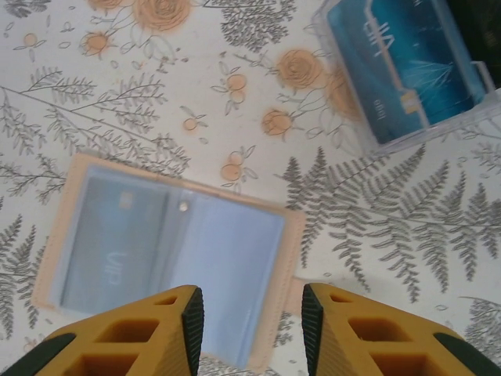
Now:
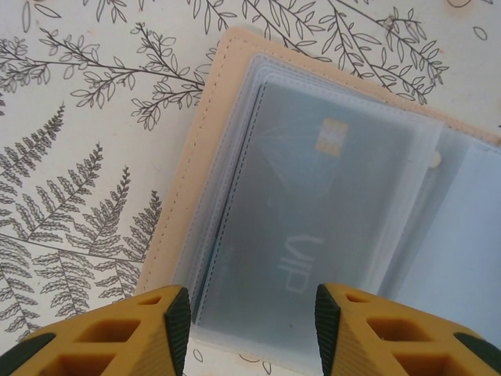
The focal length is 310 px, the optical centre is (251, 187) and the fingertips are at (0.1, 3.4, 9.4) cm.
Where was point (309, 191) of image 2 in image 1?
[116, 228]
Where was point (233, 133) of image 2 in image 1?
[78, 203]
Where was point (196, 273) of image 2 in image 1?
[62, 278]
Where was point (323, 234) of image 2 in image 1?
[126, 250]
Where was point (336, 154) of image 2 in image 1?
[129, 208]
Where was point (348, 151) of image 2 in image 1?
[135, 206]
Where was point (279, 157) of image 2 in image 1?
[100, 212]
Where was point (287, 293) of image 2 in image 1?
[110, 285]
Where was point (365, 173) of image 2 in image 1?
[145, 216]
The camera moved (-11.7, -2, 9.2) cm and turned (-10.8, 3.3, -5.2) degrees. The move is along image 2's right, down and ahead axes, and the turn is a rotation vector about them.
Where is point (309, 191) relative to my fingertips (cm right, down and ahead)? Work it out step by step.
Same point in image 1: (116, 228)
Lens distortion: small
With the camera's turn undone = (116, 228) rotated by (10.8, -3.3, 5.2) degrees = (94, 156)
Shift in x = 94 - 309 = -215 px
Pixels from centre = 94 - 251 = -157 px
Depth = (focal length × move right - pixels from centre × move ahead) / shift = (310 × (-11.7) - (-157) × 9.2) / (-215) = (-3627 - (-1444.4)) / (-215) = -2182.6 / (-215) = 10.2 cm
Right of the camera = (x - centre x) × depth / focal length = (309 - 251) × 10.2 / 310 = 1.9 cm
Down from the camera = (y - centre y) × depth / focal length = (191 - 187) × 10.2 / 310 = 0.1 cm
From the fingertips = (right, down, depth) - fingertips = (1.9, 0.1, 10.2) - (0.1, 3.4, 9.4) = (1.8, -3.3, 0.8) cm
Is that point where the fingertips would close? no
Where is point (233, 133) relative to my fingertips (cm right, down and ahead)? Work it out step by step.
Same point in image 1: (78, 203)
Lens distortion: small
With the camera's turn undone = (78, 203) rotated by (10.8, -3.3, 5.2) degrees = (53, 126)
Shift in x = 53 - 233 = -180 px
Pixels from centre = 53 - 251 = -198 px
Depth = (focal length × move right - pixels from centre × move ahead) / shift = (310 × (-11.7) - (-198) × 9.2) / (-180) = (-3627 - (-1821.6)) / (-180) = -1805.4 / (-180) = 10.0 cm
Right of the camera = (x - centre x) × depth / focal length = (233 - 251) × 10.0 / 310 = -0.6 cm
Down from the camera = (y - centre y) × depth / focal length = (133 - 187) × 10.0 / 310 = -1.7 cm
From the fingertips = (right, down, depth) - fingertips = (-0.6, -1.7, 10.0) - (0.1, 3.4, 9.4) = (-0.7, -5.1, 0.6) cm
Is that point where the fingertips would close? no
